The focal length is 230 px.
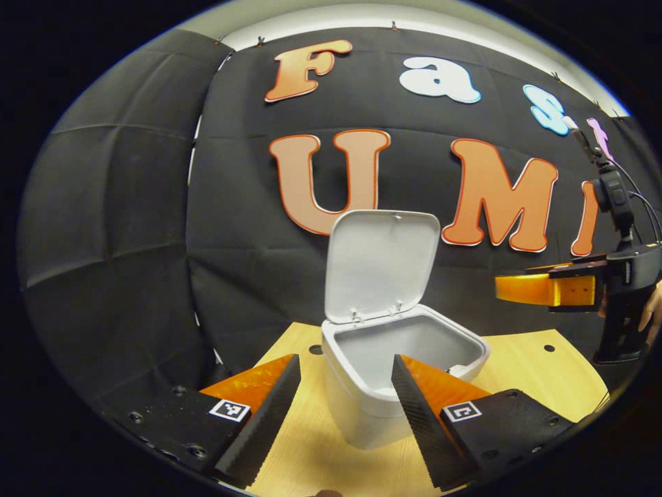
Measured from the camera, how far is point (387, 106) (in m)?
0.470

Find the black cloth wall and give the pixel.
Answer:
(125, 241)

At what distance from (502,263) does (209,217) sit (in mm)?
953

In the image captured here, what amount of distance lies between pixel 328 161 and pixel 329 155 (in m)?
0.018

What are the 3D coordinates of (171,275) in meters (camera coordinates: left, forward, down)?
(0.547, 0.606, 0.097)

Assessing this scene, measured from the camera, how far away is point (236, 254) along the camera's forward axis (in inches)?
27.17

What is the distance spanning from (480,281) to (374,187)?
0.458 metres

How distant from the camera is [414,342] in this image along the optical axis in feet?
1.473

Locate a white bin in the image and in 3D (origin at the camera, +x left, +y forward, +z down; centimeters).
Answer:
(380, 407), at (-5.4, 19.0, 21.1)

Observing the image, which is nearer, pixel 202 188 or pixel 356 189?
pixel 356 189

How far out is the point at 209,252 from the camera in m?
0.686

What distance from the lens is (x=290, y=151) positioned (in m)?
0.569

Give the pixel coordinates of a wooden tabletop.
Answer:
(525, 359)

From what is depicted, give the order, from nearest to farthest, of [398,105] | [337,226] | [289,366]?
1. [289,366]
2. [337,226]
3. [398,105]

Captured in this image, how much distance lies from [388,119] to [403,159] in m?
0.139

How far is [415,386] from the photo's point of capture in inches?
3.53

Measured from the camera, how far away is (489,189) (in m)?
0.465

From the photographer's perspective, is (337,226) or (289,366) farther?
(337,226)

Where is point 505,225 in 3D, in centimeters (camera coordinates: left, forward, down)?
(-49.1, 48.2, -8.0)

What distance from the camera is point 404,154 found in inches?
19.71
